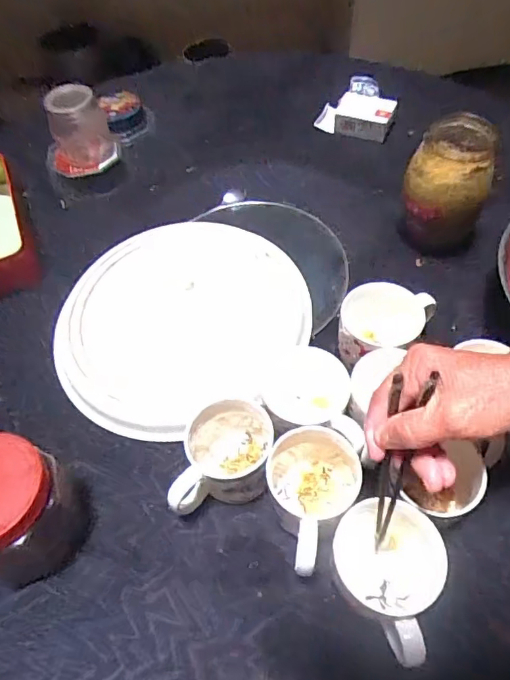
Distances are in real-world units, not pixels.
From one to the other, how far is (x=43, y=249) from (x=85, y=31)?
2001 mm

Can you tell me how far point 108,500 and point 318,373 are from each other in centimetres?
25.9

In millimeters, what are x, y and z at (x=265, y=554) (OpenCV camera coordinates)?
(10, 200, 462)

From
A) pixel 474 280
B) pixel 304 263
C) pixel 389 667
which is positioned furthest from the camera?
pixel 304 263

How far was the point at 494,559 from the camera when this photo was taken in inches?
17.63

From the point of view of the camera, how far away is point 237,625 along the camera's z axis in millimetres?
429

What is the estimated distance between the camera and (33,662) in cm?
42.0

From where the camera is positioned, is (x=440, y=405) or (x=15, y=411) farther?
(x=15, y=411)

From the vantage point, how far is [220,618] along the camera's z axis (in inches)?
17.04

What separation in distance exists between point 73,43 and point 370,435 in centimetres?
249.5

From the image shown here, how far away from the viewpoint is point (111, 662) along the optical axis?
41.7 cm

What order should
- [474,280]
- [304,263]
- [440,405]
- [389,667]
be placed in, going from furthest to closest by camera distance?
1. [304,263]
2. [474,280]
3. [389,667]
4. [440,405]

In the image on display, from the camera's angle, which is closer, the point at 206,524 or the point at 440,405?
the point at 440,405

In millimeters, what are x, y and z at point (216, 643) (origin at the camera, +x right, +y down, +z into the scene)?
(-33, 258, 421)

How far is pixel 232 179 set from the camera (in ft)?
2.477

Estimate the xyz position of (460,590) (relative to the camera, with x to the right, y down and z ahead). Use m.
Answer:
(0.180, 0.220, 0.434)

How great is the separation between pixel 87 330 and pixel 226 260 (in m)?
0.192

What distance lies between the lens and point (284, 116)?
910 mm

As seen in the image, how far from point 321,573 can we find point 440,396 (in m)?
0.218

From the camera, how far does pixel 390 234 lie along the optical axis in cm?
68.4

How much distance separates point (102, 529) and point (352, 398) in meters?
0.273

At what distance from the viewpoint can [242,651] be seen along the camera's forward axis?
16.43 inches

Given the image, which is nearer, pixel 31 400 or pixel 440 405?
pixel 440 405
